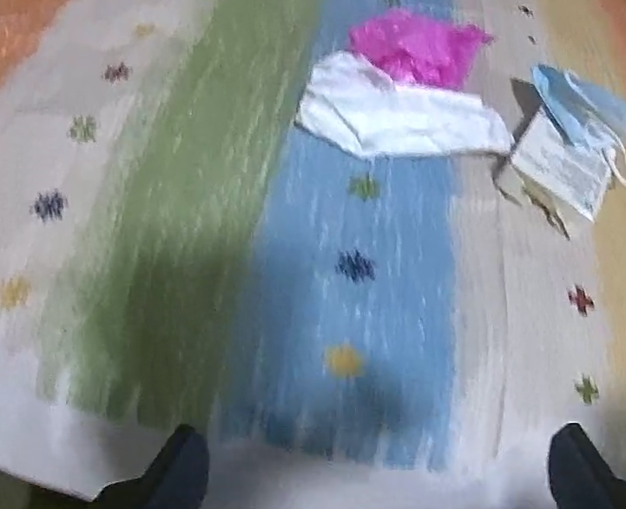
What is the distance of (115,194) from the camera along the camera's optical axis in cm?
30.7

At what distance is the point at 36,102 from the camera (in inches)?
13.25

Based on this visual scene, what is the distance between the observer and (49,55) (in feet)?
1.195

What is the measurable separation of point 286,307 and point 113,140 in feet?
0.534

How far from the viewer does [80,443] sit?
247mm

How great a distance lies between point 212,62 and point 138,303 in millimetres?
198

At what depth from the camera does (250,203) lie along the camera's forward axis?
1.040 ft

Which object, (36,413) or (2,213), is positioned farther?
(2,213)

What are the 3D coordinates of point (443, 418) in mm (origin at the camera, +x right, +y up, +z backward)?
(67, -85, -263)

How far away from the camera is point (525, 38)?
0.466m

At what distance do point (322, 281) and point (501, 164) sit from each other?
0.166 metres

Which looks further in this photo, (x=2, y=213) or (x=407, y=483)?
(x=2, y=213)

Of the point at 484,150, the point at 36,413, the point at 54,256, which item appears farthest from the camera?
the point at 484,150

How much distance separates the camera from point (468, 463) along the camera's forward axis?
10.14 inches

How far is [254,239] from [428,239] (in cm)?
10.5

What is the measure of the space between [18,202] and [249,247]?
15.0 cm

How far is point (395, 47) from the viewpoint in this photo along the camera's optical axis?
1.095ft

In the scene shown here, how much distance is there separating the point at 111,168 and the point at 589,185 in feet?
1.049

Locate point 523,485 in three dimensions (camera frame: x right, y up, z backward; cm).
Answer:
(11.6, -12.9, -26.2)

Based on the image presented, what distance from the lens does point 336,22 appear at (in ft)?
1.404

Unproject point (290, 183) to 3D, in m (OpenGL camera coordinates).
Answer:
(-0.014, 0.044, -0.329)

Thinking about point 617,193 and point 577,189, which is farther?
point 617,193

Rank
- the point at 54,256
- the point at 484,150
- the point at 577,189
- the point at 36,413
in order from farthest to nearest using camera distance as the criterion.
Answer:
the point at 484,150
the point at 577,189
the point at 54,256
the point at 36,413
